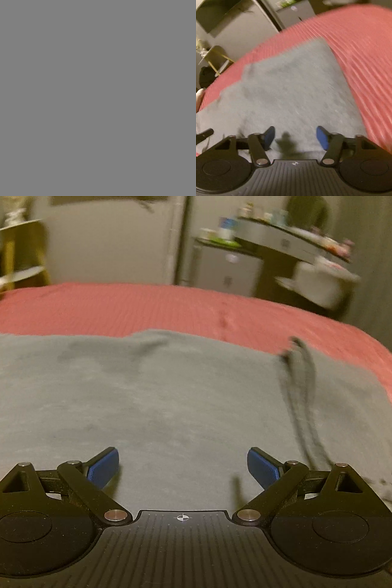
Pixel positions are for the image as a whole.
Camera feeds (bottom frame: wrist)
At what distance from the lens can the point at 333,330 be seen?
61.1cm

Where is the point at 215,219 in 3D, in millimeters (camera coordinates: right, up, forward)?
(189, 1463, 1488)

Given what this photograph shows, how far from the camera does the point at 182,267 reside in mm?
1642

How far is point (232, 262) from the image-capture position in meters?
1.444

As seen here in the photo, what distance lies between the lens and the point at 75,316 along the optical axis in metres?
0.377

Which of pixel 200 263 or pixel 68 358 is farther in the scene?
pixel 200 263

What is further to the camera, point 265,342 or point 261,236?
point 261,236

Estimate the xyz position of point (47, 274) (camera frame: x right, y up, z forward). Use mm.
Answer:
(-1418, 1164, 1603)

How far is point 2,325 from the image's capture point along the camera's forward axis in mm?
323

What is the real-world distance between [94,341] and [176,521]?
0.282 m

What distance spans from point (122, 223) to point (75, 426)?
210.3 centimetres

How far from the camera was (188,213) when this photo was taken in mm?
1393

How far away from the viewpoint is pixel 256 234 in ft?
4.353

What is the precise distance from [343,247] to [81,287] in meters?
2.240

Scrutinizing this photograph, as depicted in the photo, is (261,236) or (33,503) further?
(261,236)

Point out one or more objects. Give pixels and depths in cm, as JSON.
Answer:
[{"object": "red bedspread", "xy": [151, 304], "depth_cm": 44.7}, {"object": "yellow-legged side table", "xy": [19, 247], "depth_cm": 133.4}, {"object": "small white fridge", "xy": [226, 271], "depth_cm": 149.2}]

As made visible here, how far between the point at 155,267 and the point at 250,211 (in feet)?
3.392

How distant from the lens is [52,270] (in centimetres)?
164.2
